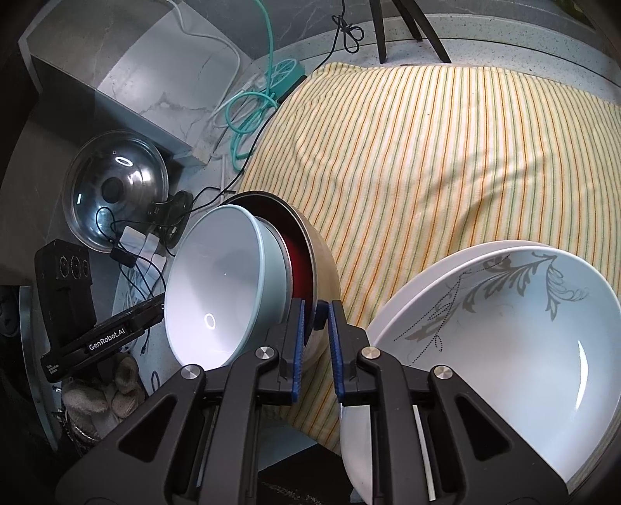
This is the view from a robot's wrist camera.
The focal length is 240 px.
Who's farther from the camera here, the pale green bowl at pixel (217, 288) or the white plate at pixel (392, 323)?
pale green bowl
Work out which of point (309, 401) and point (215, 399) is closer to the camera.
point (215, 399)
Taking 8 cm as the threshold, is point (342, 298) beyond it from the camera?
yes
is point (296, 407) closer than 8 cm to the camera
no
Point (255, 93) or point (161, 137): which one is farther away from the camera?
point (161, 137)
What's the straight distance from the pale green bowl at pixel (217, 288) over to the white plate at pixel (392, 323) (cm)? Digits only.
11.4
Along the viewing direction, how far away is point (135, 89) (cm)? Digits only.
29.3
